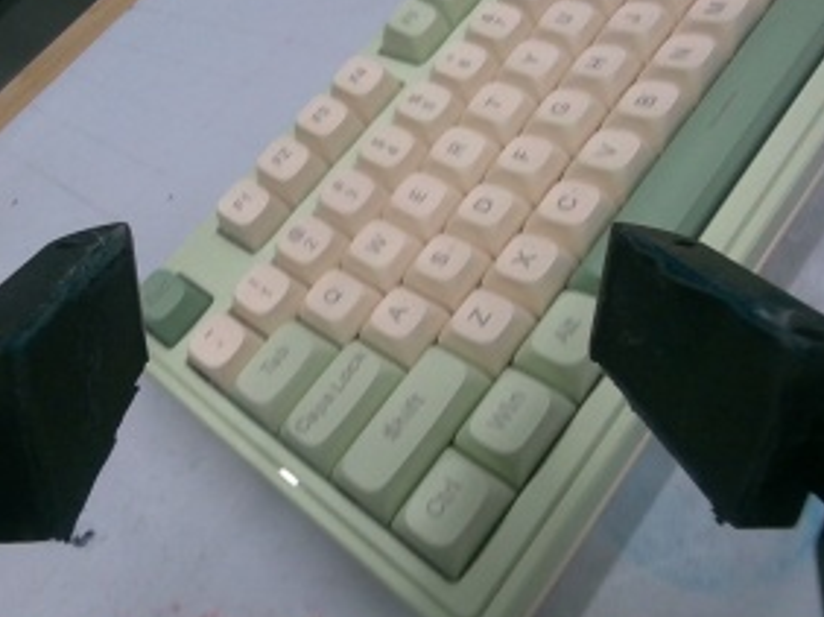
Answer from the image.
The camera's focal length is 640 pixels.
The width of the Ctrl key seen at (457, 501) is 1.6 centimeters.
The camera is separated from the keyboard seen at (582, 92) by 18.0 centimeters.
